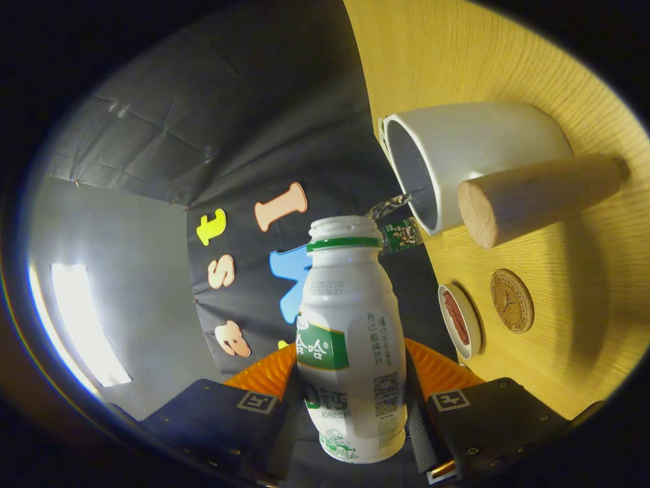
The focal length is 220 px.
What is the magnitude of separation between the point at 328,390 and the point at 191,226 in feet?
5.139

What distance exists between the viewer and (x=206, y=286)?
1.183m

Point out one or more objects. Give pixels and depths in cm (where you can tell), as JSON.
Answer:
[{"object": "white bottle", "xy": [351, 339], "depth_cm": 8.6}, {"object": "round coaster", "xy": [512, 300], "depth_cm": 17.9}, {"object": "white cup", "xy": [480, 150]}, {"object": "table", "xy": [595, 305]}]

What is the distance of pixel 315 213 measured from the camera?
0.946m

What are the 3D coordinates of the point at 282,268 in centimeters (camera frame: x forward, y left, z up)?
(95.5, 18.7, -11.8)

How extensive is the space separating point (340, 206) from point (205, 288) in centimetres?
96.4

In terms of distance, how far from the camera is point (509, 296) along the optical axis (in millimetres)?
184

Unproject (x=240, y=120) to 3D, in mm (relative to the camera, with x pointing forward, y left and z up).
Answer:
(836, 426, 660)

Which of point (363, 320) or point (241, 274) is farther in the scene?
point (241, 274)

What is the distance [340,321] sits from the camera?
3.48 inches

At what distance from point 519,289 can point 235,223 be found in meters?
1.212

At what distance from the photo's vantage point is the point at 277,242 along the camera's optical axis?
99.5cm

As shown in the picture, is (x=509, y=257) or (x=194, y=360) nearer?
(x=509, y=257)

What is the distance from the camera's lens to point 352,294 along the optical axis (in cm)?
9.4

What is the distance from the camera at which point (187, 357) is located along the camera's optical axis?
1.237m

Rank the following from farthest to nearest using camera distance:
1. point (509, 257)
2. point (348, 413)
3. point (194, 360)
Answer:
point (194, 360) → point (509, 257) → point (348, 413)

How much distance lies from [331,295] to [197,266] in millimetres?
1421

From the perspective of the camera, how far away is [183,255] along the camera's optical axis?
1330 millimetres
